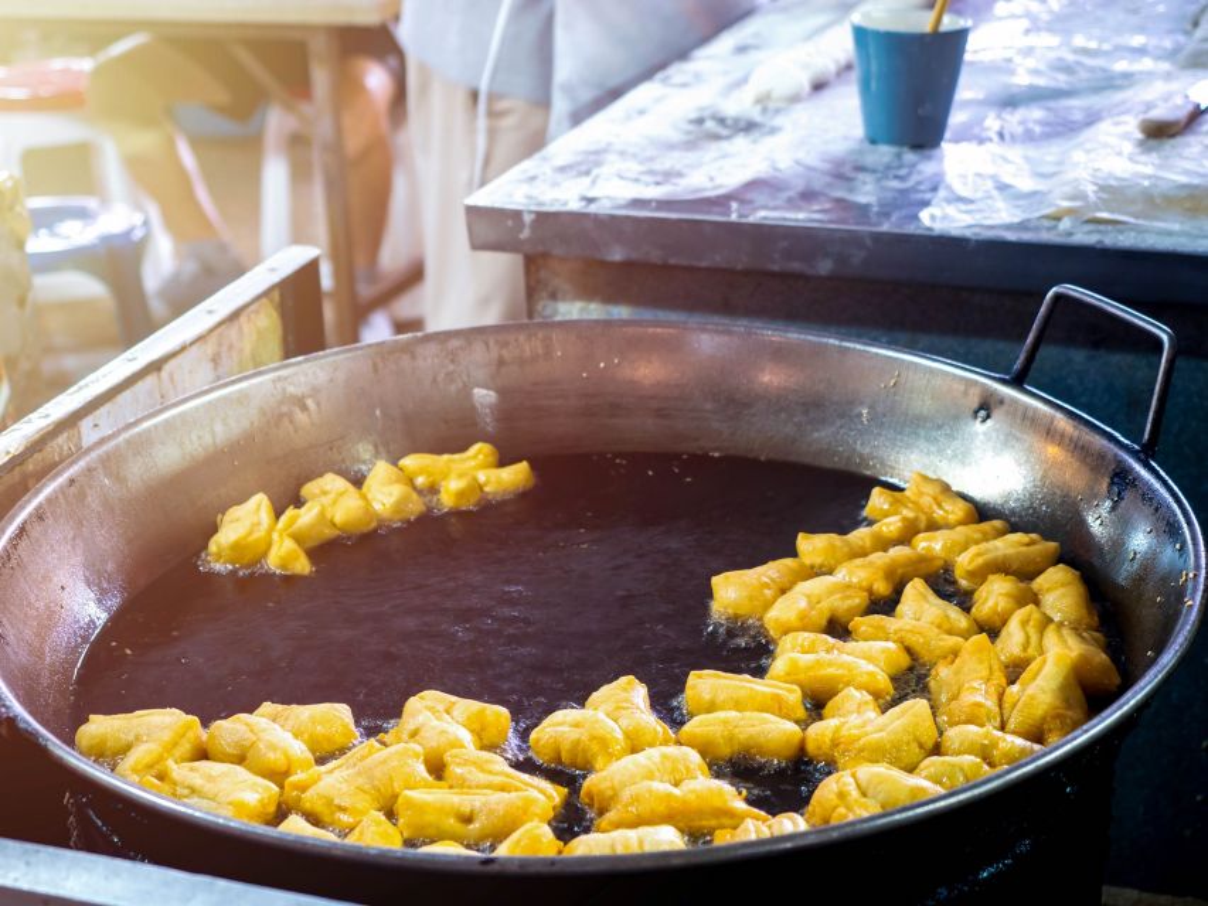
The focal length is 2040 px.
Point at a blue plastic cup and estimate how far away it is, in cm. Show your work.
Pixel: (907, 74)
Edge pixels: (907, 10), (907, 146)
Apparent size = 146 − 10 = 136 px
True size ≈ 11.3 cm
Distance = focal length × true size ÷ apparent size = 2040 × 11.3 ÷ 136 = 169.5 cm
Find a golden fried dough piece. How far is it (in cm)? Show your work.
Pixel: (679, 807)
Edge pixels: (601, 816), (769, 816)
Apparent size = 769 − 601 = 168 px
True size ≈ 9.1 cm
Distance = focal length × true size ÷ apparent size = 2040 × 9.1 ÷ 168 = 110.5 cm
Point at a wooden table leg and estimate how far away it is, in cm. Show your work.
Pixel: (333, 179)
Edge pixels: (322, 29), (347, 343)
Apparent size = √((347 − 322)² + (343 − 29)²) = 315 px
True size ≈ 42.5 cm
Distance = focal length × true size ÷ apparent size = 2040 × 42.5 ÷ 315 = 275.2 cm
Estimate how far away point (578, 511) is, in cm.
140.9
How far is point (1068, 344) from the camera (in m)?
1.52
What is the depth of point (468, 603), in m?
1.30
